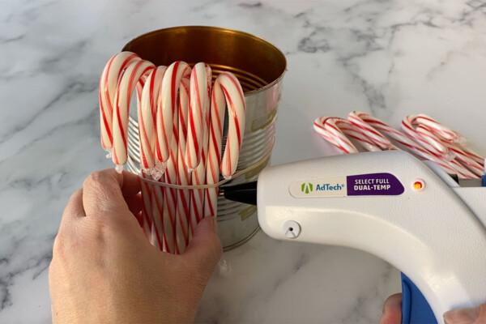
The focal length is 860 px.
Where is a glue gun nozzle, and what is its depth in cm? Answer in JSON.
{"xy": [241, 193], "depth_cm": 53.8}
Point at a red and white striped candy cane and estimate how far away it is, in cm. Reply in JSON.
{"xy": [170, 147], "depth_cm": 51.3}
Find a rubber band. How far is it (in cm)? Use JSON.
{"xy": [212, 185], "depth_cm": 53.6}
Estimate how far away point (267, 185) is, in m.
0.526
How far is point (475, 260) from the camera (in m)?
0.489
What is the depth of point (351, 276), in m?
0.589
